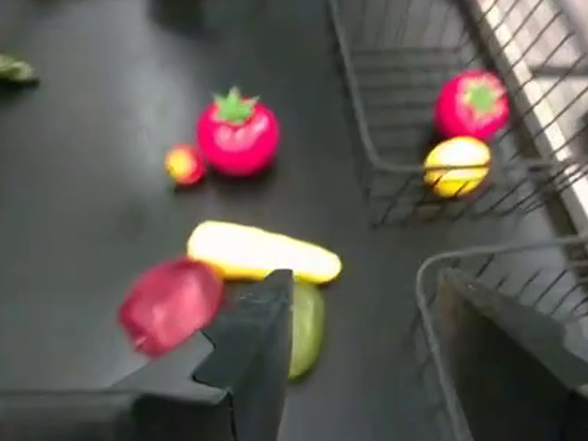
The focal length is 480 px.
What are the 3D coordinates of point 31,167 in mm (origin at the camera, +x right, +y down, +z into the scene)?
(-238, -48, 451)

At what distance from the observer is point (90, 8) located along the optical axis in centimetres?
55.9

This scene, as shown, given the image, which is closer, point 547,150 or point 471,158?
point 471,158

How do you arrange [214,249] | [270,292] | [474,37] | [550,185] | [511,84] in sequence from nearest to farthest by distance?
[270,292]
[214,249]
[550,185]
[511,84]
[474,37]

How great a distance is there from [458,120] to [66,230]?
367mm

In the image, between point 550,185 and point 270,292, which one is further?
point 550,185

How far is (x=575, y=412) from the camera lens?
5.5cm

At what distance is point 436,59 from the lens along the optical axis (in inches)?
21.68

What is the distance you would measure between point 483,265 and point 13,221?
40.5cm

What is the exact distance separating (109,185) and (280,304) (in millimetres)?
398

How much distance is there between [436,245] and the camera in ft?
1.417

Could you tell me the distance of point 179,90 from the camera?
1.658ft

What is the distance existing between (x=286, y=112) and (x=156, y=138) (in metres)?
0.133

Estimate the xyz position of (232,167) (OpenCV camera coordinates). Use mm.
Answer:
(-53, -46, 421)

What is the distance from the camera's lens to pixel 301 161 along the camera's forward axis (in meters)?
0.470

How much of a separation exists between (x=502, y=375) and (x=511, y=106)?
51.1 cm

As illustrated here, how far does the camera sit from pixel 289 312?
0.320 ft

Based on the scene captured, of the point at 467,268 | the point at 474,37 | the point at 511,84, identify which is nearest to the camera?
the point at 467,268

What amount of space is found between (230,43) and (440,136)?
10.15 inches

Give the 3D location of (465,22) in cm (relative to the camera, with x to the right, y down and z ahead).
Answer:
(21.8, -25.1, 58.3)

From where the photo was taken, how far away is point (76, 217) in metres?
0.428

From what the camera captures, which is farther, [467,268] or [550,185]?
[550,185]

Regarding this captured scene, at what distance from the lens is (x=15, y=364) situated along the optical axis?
368 mm
